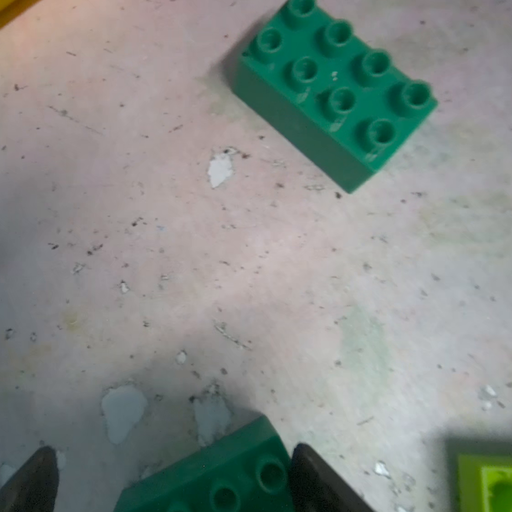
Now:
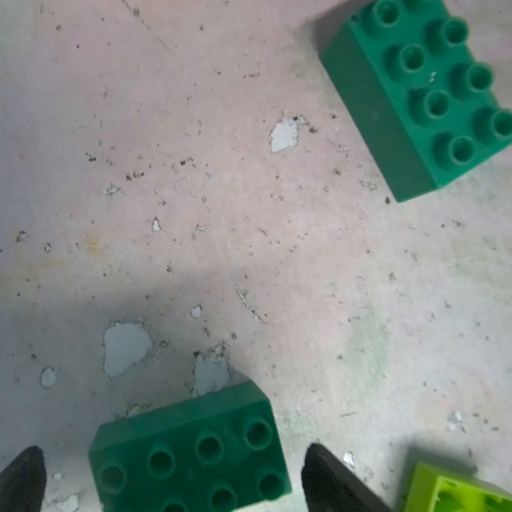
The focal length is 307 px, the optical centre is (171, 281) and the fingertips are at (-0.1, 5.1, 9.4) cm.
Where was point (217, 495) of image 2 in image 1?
out of view
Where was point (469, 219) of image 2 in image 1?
[429, 186]
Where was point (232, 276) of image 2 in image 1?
[207, 313]
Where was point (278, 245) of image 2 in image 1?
[242, 271]
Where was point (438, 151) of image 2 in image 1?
[362, 139]
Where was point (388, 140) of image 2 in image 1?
[316, 142]
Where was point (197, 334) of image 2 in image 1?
[187, 379]
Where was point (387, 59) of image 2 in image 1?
[285, 76]
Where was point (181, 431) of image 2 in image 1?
[195, 485]
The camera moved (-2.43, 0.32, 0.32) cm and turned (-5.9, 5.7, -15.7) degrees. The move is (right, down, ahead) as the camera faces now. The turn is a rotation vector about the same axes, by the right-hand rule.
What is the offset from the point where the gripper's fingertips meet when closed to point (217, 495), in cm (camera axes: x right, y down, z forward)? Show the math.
Match in image 1: out of view, so can't triangulate
Depth ≈ 9.9 cm
Right of the camera ≈ 1.5 cm
Down from the camera ≈ 6.4 cm
Offset = (right, down, depth) - fingertips = (1.5, 6.4, 9.9) - (-0.1, 5.1, 9.4) = (1.6, 1.3, 0.5) cm
Is that point where the fingertips would close? maybe
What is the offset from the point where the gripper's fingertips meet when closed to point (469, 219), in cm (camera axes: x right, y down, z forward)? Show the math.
Match in image 1: (429, 186)
Lens distortion: small
Without the rotation = (429, 186) rotated by (5.9, -5.7, 15.7) degrees = (405, 226)
Disparity in x = 405 - 469 = -64 px
Pixels from centre = 405 - 171 = 234 px
Depth = (focal length × move right - pixels from centre × move ahead) / disparity = (307 × (-2.43) - 234 × 0.32) / (-64) = (-746.01 - 74.88) / (-64) = -820.89 / (-64) = 12.8 cm
Right of the camera = (x - centre x) × depth / focal length = (469 - 171) × 12.8 / 307 = 12.4 cm
Down from the camera = (y - centre y) × depth / focal length = (219 - 281) × 12.8 / 307 = -2.6 cm
Offset = (right, down, depth) - fingertips = (12.4, -2.6, 12.8) - (-0.1, 5.1, 9.4) = (12.5, -7.7, 3.4) cm
Is that point where the fingertips would close? no
